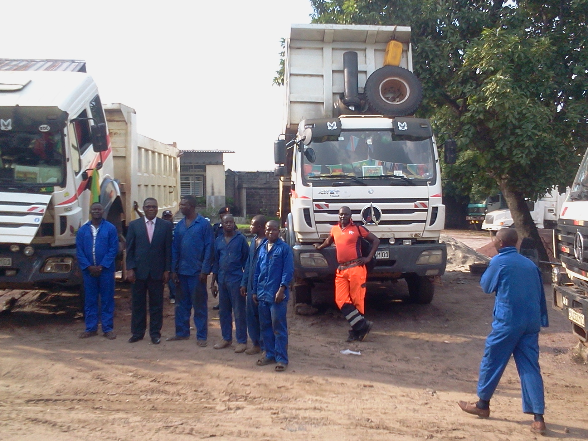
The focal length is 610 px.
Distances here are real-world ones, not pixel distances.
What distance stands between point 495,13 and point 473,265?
489 cm

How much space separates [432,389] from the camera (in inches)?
219

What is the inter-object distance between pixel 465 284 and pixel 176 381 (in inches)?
271

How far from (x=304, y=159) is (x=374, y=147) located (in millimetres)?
930

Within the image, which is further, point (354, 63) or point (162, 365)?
point (354, 63)

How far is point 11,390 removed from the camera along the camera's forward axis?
17.5 ft

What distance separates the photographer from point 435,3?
11.2 metres

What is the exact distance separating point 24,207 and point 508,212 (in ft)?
60.4

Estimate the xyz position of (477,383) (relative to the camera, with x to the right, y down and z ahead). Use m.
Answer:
(1.67, 1.48, 5.47)

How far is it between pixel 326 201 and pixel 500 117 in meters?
4.06

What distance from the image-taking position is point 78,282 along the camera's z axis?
7.37 meters

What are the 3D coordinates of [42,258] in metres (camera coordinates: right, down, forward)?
(-2.93, 0.44, 7.16)

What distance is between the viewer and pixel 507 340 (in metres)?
4.43

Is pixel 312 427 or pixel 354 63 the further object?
pixel 354 63

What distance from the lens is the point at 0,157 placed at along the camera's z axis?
7.28m

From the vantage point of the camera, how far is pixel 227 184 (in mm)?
26056

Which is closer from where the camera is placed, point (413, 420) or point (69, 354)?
point (413, 420)

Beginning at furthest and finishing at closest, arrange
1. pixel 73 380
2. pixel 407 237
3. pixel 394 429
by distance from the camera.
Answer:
1. pixel 407 237
2. pixel 73 380
3. pixel 394 429

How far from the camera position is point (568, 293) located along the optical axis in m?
5.17

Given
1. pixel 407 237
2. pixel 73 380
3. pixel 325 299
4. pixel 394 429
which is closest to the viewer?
pixel 394 429

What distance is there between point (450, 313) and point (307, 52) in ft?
14.5

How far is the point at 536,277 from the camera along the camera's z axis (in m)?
4.51

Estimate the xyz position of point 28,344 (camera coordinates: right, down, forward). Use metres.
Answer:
(-2.96, 1.38, 6.86)
